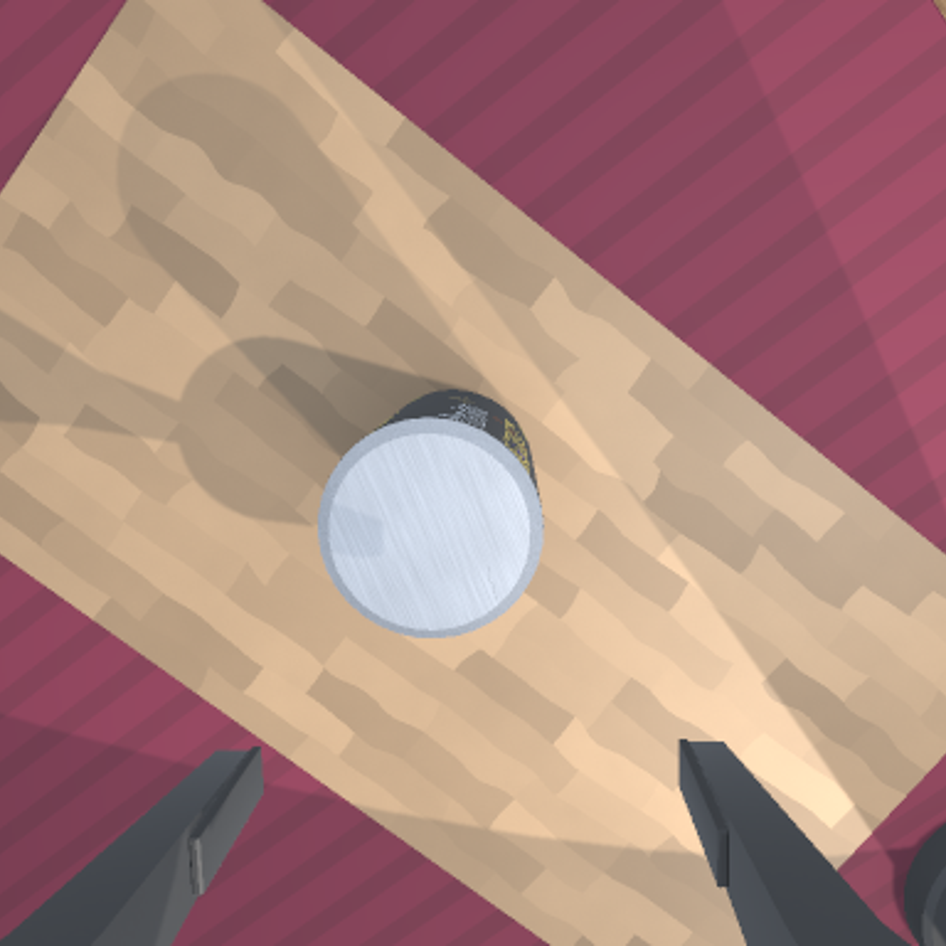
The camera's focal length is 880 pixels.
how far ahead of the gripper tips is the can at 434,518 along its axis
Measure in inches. 4.0 inches in the pointing direction.
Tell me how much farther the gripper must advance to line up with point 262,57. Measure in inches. It's 8.5 inches.
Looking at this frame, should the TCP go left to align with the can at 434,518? yes
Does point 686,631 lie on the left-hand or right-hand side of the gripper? Right, judging by the image.
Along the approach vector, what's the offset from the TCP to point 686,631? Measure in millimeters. 229 millimeters.
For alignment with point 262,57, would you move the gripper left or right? Left, I think.
